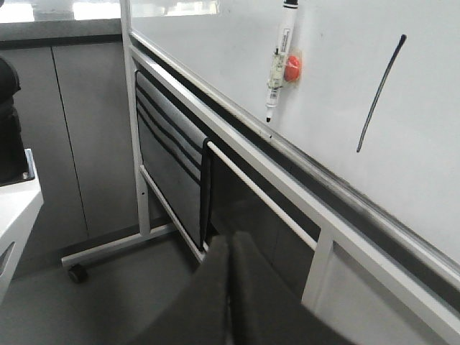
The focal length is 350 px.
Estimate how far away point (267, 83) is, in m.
0.415
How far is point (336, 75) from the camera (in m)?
0.345
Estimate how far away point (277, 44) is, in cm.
38.3
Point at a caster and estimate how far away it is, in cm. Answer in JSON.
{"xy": [75, 272], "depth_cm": 127.8}
